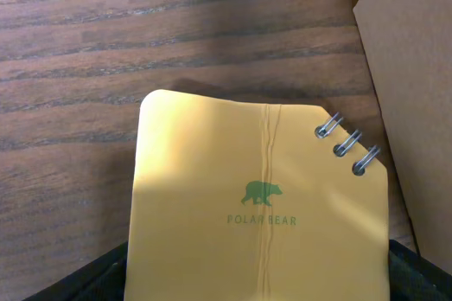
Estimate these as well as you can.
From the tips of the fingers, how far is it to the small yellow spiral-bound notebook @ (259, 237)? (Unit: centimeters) 1.8
